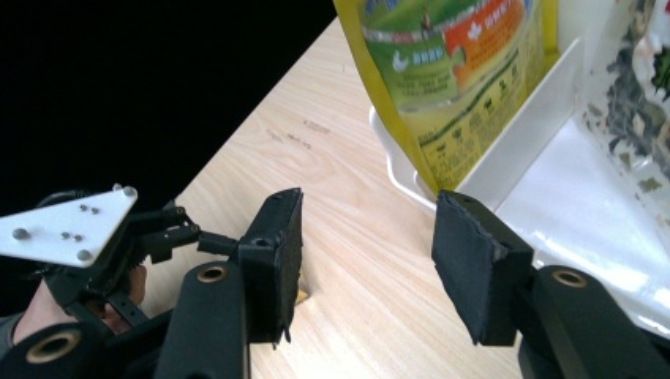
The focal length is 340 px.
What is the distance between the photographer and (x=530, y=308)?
66 mm

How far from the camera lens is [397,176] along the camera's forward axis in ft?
0.770

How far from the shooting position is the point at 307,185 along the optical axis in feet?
1.160

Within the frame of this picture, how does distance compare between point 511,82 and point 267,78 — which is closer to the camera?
point 511,82

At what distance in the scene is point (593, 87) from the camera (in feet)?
0.665

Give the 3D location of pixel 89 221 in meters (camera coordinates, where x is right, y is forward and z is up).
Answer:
(-0.164, 0.228, -0.022)

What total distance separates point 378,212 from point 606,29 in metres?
0.185

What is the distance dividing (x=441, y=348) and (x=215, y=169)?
14.34 inches

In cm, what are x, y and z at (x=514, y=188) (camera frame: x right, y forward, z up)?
(12.5, 23.8, 0.1)

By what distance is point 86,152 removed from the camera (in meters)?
0.722

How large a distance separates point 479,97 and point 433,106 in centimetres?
3.2

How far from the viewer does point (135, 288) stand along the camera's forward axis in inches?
10.93

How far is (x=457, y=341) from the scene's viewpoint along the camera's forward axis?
0.210m

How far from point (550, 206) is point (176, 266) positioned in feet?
1.236

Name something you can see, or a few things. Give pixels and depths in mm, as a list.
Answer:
- white tray [514, 150]: 214 mm

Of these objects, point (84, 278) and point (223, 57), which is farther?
point (223, 57)

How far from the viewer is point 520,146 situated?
0.712 feet

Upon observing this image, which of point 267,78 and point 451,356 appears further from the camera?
point 267,78
